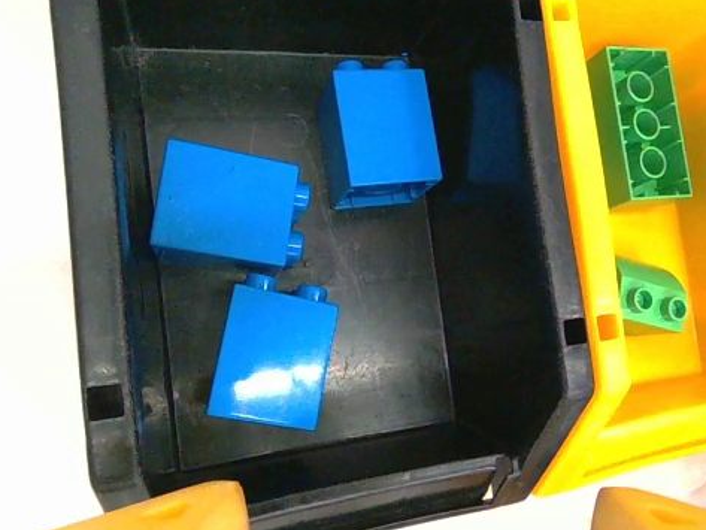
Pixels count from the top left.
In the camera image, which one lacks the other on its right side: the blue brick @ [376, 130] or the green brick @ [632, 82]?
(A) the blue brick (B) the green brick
(B) the green brick
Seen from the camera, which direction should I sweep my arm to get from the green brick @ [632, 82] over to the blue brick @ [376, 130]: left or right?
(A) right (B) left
(B) left
